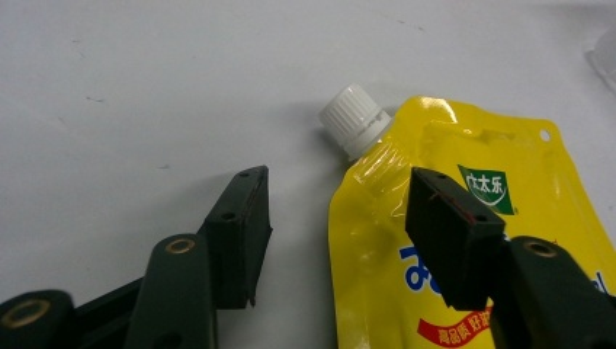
**Along the viewing direction, how far away is pixel (398, 182)?**
10.3 cm

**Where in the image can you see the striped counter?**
I can't tell, because I don't see any striped counter.

**How far off is pixel (191, 284) from whoever took this picture?**
5.4 cm

**Is there a white screw cap in this image? Return a boolean.**
true

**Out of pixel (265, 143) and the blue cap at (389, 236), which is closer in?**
No blue cap in view, so I can't say.

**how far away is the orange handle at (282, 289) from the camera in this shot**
I can't answer that: there isn't an orange handle in the photo.

